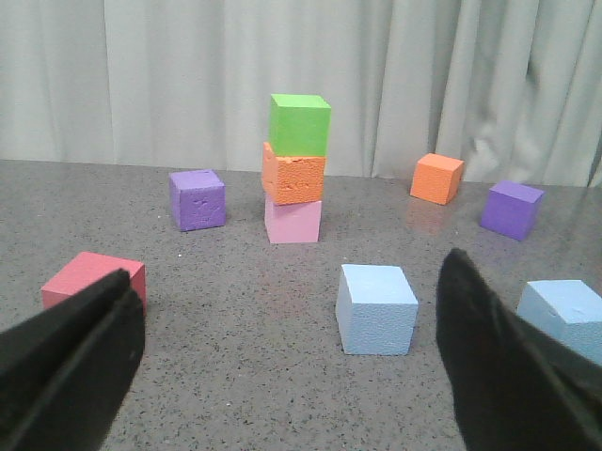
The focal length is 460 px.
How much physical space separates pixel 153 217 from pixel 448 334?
0.575 metres

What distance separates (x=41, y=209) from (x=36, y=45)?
0.266 metres

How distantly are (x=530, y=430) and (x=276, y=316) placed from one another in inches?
15.90

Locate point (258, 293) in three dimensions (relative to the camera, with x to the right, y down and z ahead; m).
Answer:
(-0.047, 0.095, 0.494)

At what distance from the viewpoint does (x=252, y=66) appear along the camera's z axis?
0.742 metres

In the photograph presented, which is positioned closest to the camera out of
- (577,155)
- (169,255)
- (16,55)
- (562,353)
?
(562,353)

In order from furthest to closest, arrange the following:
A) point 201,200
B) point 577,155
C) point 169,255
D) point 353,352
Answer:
point 577,155, point 201,200, point 169,255, point 353,352

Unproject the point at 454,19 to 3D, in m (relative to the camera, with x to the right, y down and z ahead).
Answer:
(0.243, -0.294, 0.737)

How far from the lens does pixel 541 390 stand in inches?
2.77

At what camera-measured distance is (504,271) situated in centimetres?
57.8

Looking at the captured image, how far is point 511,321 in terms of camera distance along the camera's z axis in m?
0.079

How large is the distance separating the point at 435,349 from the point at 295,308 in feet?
0.465

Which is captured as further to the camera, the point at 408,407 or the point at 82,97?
the point at 82,97

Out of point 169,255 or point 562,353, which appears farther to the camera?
point 169,255

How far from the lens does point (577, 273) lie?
1.919 feet

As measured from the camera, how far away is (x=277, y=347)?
0.425 meters

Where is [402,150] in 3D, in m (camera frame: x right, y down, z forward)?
(0.175, -0.094, 0.804)

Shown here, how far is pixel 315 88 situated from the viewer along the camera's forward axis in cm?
76.1

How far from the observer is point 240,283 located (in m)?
0.509

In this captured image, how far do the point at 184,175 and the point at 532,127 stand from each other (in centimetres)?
61.1

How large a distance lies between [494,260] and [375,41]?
1.258 ft

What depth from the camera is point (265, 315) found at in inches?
18.27

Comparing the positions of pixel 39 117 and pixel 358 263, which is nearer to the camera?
pixel 358 263
